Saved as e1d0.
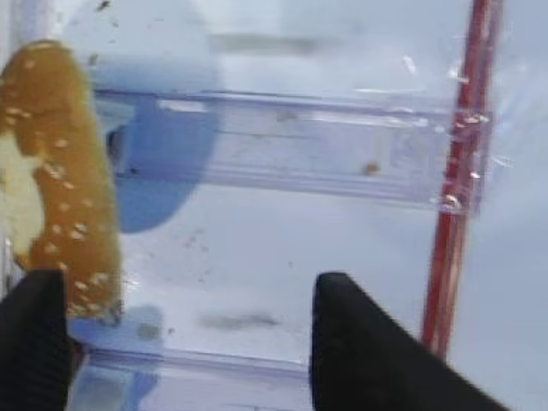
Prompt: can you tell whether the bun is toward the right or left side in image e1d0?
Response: Left.

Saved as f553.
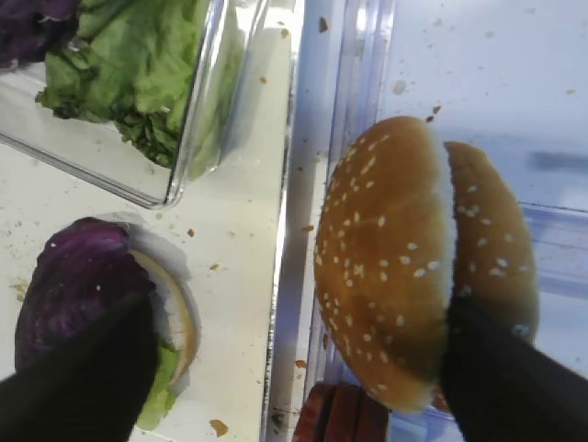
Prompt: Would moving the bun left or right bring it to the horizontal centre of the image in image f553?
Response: Left.

